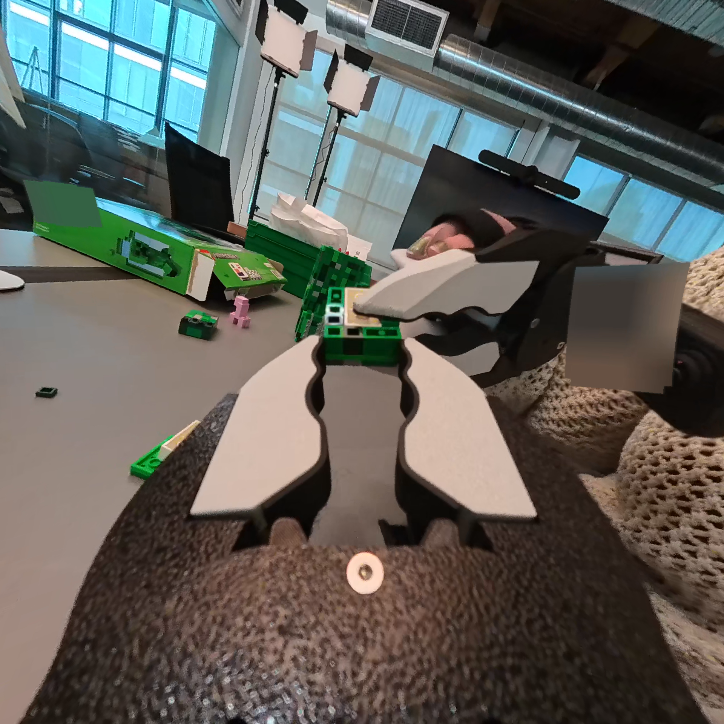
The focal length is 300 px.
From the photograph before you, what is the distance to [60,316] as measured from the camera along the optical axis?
0.288m

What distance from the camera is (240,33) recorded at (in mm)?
3271

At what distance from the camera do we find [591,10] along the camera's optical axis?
2.443m

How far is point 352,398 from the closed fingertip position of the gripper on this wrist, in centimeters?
22.1

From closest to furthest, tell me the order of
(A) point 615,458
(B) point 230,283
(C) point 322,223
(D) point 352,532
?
1. (D) point 352,532
2. (A) point 615,458
3. (B) point 230,283
4. (C) point 322,223

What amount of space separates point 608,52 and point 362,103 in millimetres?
2485

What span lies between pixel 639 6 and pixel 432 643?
3247mm

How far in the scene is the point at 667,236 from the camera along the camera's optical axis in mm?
3759

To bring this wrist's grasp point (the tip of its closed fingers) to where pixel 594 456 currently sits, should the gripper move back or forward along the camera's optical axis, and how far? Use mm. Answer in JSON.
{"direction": "forward", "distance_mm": 144}

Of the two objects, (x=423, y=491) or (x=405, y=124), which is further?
(x=405, y=124)

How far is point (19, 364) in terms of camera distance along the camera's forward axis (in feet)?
0.694

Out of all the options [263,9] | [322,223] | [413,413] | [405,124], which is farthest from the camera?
[405,124]

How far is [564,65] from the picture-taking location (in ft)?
10.014

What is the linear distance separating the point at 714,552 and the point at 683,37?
406.9 cm

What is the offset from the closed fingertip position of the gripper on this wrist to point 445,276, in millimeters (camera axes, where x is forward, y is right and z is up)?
(-14, 35, 27)

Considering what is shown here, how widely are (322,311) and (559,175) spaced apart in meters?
4.363

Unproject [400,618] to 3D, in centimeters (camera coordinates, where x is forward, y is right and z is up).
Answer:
(4.5, 0.6, -3.8)

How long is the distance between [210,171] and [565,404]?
1708 mm

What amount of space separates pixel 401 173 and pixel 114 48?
12.688ft

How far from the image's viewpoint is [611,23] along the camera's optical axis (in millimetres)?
2471

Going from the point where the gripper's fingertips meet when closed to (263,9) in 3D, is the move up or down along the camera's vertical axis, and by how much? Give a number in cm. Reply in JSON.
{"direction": "up", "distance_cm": 177.7}

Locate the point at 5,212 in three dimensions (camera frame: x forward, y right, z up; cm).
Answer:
(242.6, -284.8, 119.7)

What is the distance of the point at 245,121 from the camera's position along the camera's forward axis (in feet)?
12.028

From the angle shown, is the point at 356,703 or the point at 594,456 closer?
the point at 356,703

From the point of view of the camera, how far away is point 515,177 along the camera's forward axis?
2.640 metres

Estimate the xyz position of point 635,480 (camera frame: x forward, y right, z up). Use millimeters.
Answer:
(207, 186, -80)

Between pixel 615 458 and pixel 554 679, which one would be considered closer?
pixel 554 679
